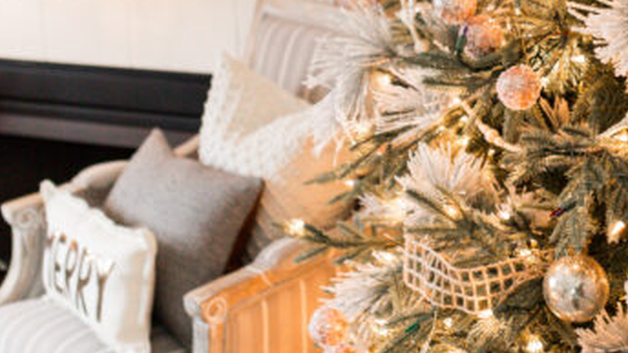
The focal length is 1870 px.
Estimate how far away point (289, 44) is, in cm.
408.7
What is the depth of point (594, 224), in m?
2.683
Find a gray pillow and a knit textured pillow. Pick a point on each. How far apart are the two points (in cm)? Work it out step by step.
Gray pillow: pixel (181, 222), depth ≈ 369.3 cm
Knit textured pillow: pixel (265, 149), depth ≈ 374.9 cm
Offset in the image plane ≈ 21.2 cm
Depth offset = 374.9 − 369.3 = 5.6 cm
Straight-line distance = √(offset in the image plane² + depth offset²) = √(21.2² + 5.6²) = 21.9 cm
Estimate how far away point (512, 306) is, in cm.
273.1
